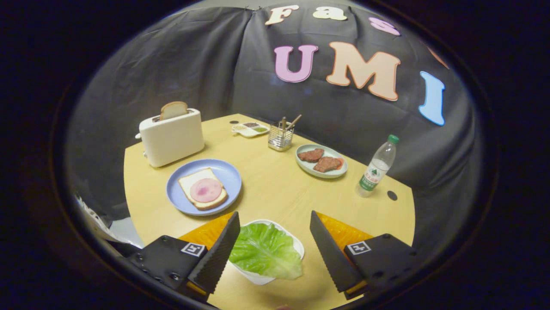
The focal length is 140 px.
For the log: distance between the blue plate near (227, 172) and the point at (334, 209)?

335 millimetres

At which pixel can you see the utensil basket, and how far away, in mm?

(280, 138), 547 millimetres

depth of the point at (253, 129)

The point at (253, 129) sits about 704 millimetres away.

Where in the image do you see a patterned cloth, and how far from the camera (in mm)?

This photo doesn't show any patterned cloth.

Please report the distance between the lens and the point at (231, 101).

Its depth is about 1024 millimetres.

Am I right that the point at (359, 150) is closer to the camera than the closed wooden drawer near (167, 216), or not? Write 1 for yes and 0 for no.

No closed wooden drawer in view, so I can't say.

